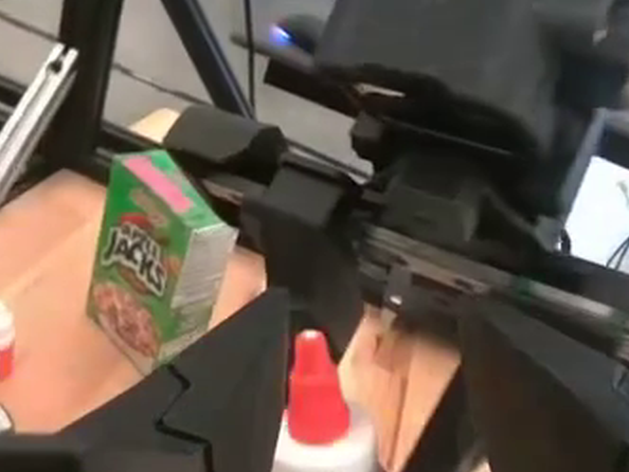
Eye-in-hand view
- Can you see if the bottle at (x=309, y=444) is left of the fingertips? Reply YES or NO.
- YES.
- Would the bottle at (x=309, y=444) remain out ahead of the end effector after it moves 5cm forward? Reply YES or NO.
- NO.
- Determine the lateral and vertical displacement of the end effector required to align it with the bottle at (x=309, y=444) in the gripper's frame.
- Left 1.5cm, down 4.6cm.
